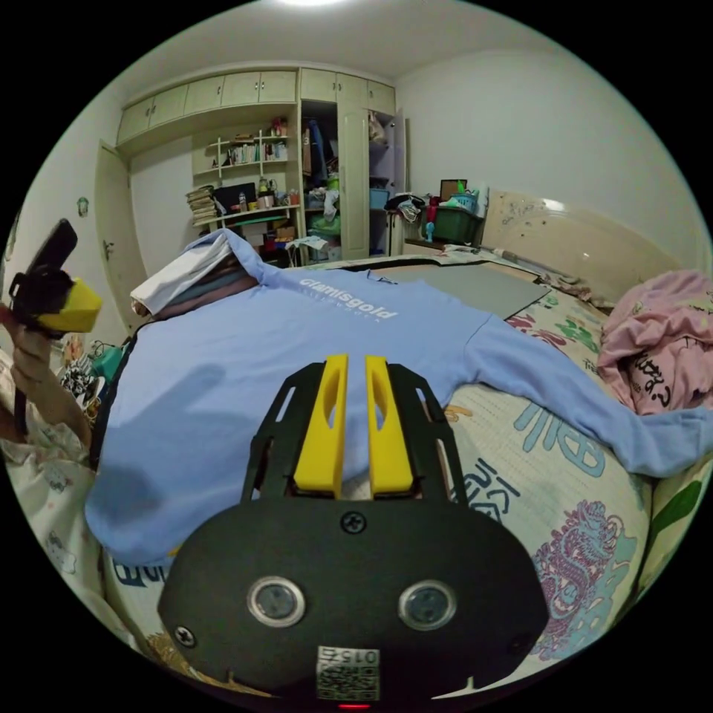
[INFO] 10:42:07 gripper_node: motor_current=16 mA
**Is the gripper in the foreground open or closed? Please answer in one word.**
Open

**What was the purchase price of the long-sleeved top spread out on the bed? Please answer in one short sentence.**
The purchase price cannot be determined from the photo.

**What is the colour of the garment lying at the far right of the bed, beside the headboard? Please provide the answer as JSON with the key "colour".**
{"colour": "pink"}

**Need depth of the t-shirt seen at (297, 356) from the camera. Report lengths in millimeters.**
433 mm

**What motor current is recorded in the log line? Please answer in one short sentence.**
The recorded motor current is 16 mA.

